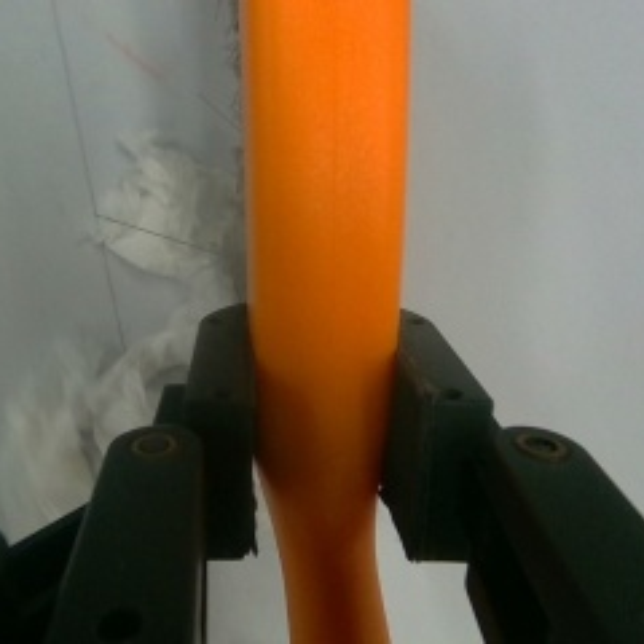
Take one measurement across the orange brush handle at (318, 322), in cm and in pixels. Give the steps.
Physical size ≈ 2.2 cm
Edge pixels: (250, 322), (398, 322)
Size in pixels = 398 − 250 = 148 px
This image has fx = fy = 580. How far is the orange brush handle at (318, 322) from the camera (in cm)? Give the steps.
Distance = focal length × physical size ÷ size in pixels = 580 × 2.2 ÷ 148 = 8.6 cm
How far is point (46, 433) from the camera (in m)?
0.151
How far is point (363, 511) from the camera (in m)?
0.093
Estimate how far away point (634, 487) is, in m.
0.167
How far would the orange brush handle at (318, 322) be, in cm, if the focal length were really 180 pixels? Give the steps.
Distance = focal length × physical size ÷ size in pixels = 180 × 2.2 ÷ 148 = 2.7 cm
